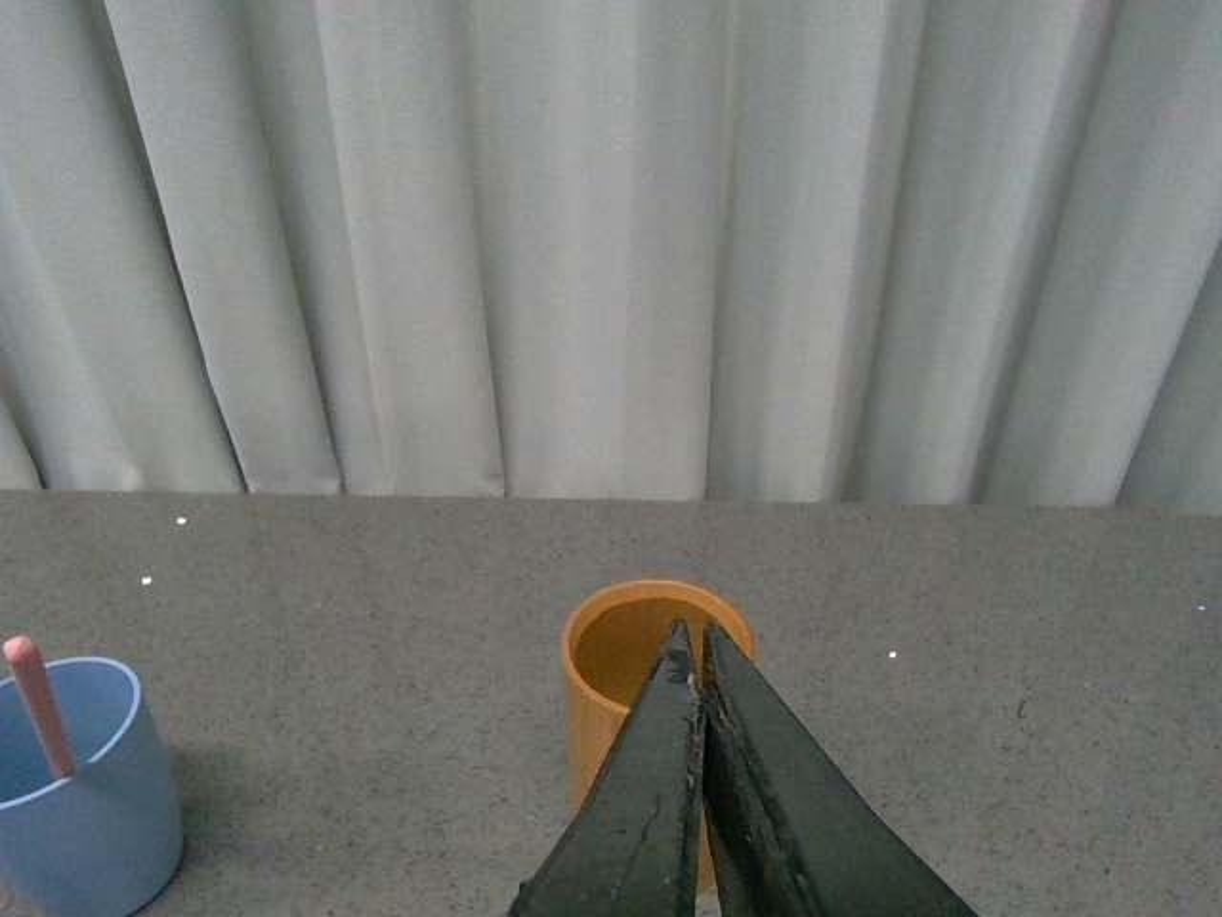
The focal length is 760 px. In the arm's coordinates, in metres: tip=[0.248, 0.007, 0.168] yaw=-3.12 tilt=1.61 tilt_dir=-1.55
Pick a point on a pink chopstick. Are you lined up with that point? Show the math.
Pink chopstick: at (23, 654)
Spot straight below the gripper: below the image
Error right in the image ≈ -0.196 m
Error up in the image ≈ 0.104 m
Image right, in the arm's axes = (cos(yaw), sin(yaw)) = (cos(-3.12), sin(-3.12)) = (-1.000, -0.022)
Image up, in the arm's axes = (-sin(yaw), cos(yaw)) = (0.022, -1.000)
Move = error right × image right + error up × image up = -0.196 × (-1.000, -0.022) + 0.104 × (0.022, -1.000) = (0.198, -0.100) m
Goal = tip + move = (0.248, 0.007) + (0.198, -0.100) = (0.446, -0.093) m
Length of the move = √(0.198² + (-0.100)²) = 0.222 m
Lined up (within 0.02 m)? 0.222 ≥ 0.02, so no
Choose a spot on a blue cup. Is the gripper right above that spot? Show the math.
Blue cup: at (90, 839)
Spot straight below the gripper: below the image
Error right in the image ≈ -0.225 m
Error up in the image ≈ 0.122 m
Image right, in the arm's axes = (cos(yaw), sin(yaw)) = (cos(-3.12), sin(-3.12)) = (-1.000, -0.022)
Image up, in the arm's axes = (-sin(yaw), cos(yaw)) = (0.022, -1.000)
Move = error right × image right + error up × image up = -0.225 × (-1.000, -0.022) + 0.122 × (0.022, -1.000) = (0.228, -0.117) m
Goal = tip + move = (0.248, 0.007) + (0.228, -0.117) = (0.476, -0.110) m
Length of the move = √(0.228² + (-0.117)²) = 0.256 m
Lined up (within 0.02 m)? 0.256 ≥ 0.02, so no
